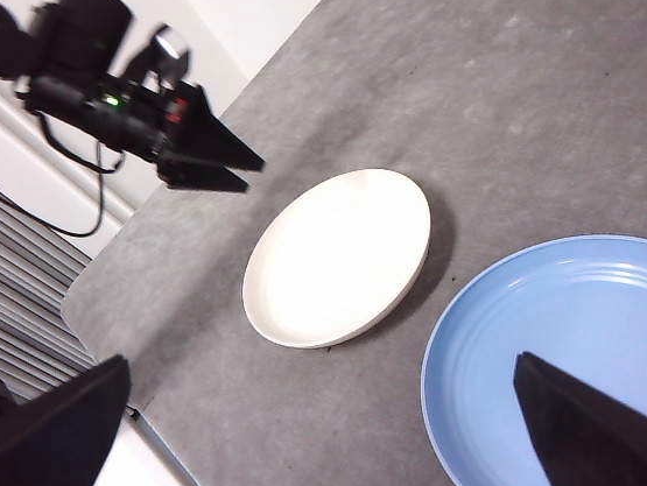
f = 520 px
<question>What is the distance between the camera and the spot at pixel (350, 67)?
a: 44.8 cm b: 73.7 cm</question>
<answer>b</answer>
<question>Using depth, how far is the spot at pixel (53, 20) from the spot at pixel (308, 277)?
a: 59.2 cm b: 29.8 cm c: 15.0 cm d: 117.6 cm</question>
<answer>b</answer>
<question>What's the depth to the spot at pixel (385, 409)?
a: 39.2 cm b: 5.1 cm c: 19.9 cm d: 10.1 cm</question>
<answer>a</answer>
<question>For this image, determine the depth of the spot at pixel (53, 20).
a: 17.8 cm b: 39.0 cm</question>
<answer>b</answer>
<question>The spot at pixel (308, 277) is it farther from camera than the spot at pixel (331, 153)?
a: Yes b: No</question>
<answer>b</answer>
